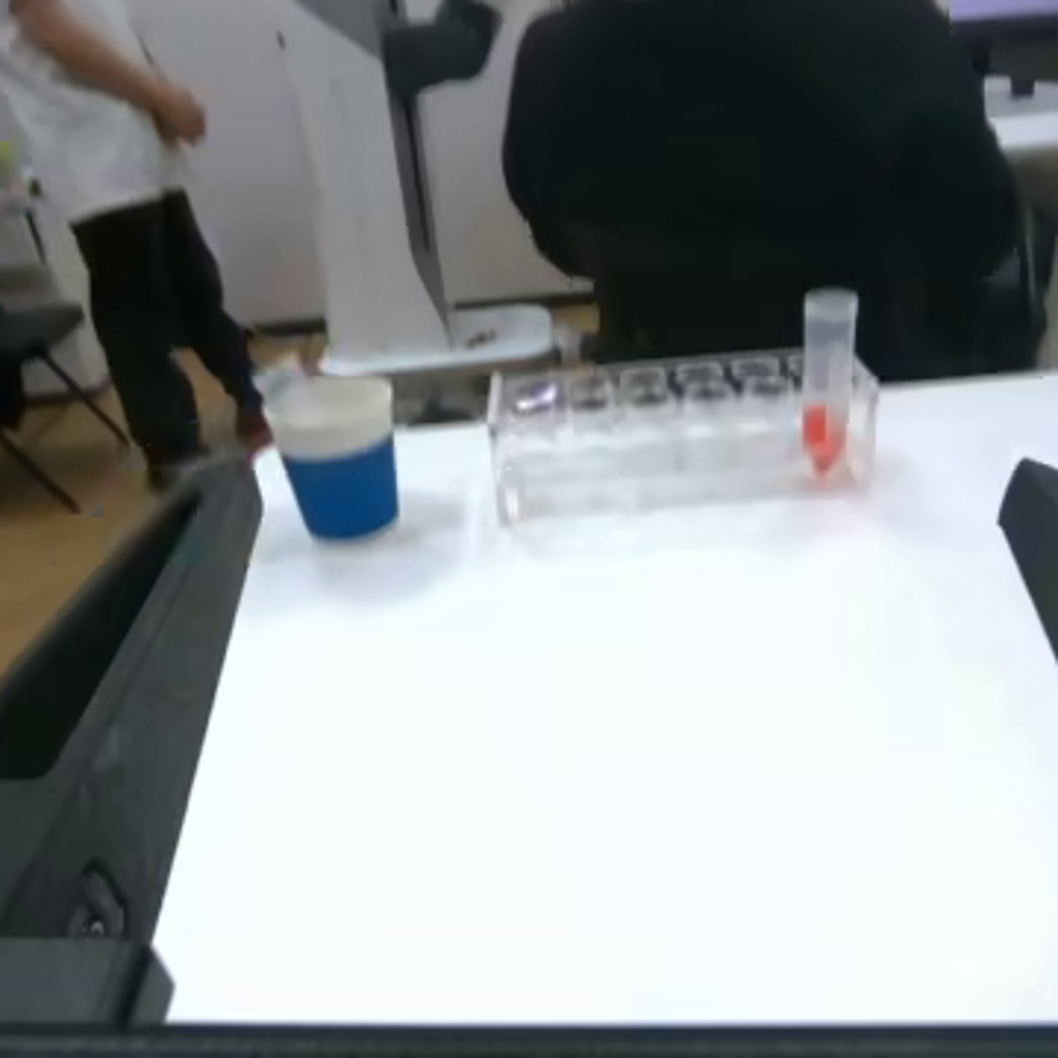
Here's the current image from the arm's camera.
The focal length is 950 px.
Q1. The blue-and-white cup at (333, 424): how wide? Use millimeters. Digits only.
A1. 65

Q2. Please tell me the depth of the blue-and-white cup at (333, 424) as seen from the camera. Use millimeters. Digits only.
A2. 540

Q3. Measure longest side of the blue-and-white cup at (333, 424). Use millimeters. Digits only.
A3. 106

